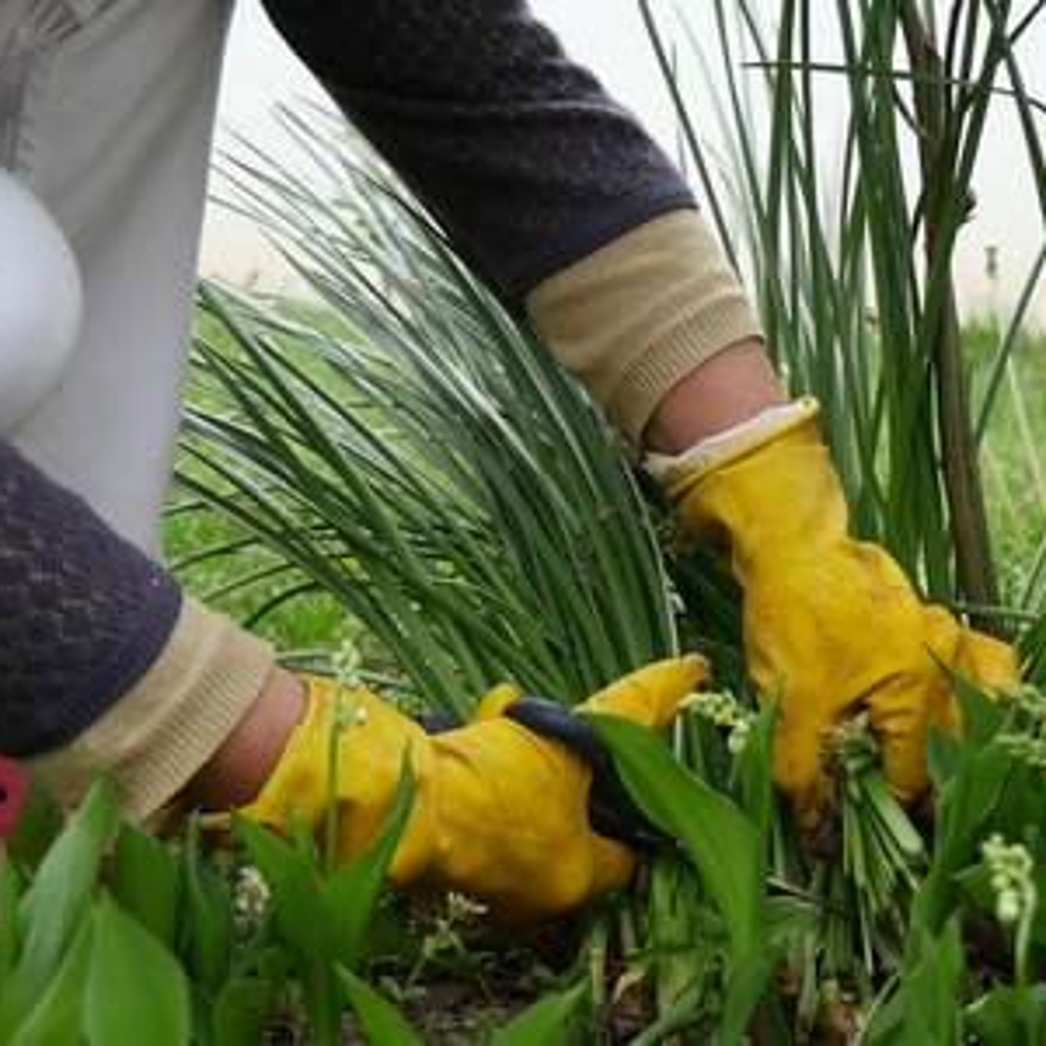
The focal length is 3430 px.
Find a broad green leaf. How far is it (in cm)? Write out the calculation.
Location: (695, 824)
Edges: (615, 716), (761, 939)
Span in pixels = sqrt((761 - 615)^2 + (939 - 716)^2) = 267 px
Real span ≈ 10.1 cm
Depth = focal length * real span / span in pixels = 3430 * 10.1 / 267 = 129.7 cm
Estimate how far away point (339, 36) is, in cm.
161.9
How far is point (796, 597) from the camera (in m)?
1.520
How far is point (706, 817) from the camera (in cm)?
130.3
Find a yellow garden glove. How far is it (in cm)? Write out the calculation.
Location: (468, 796)
Edges: (242, 810), (671, 719)
Span in pixels = sqrt((671 - 242)^2 + (810 - 719)^2) = 439 px
Real span ≈ 18.3 cm
Depth = focal length * real span / span in pixels = 3430 * 18.3 / 439 = 143.0 cm
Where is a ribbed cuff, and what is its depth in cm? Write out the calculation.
Location: (165, 719)
Edges: (67, 803), (252, 636)
Span in pixels = sqrt((252 - 67)^2 + (803 - 636)^2) = 249 px
Real span ≈ 10.2 cm
Depth = focal length * real span / span in pixels = 3430 * 10.2 / 249 = 140.5 cm
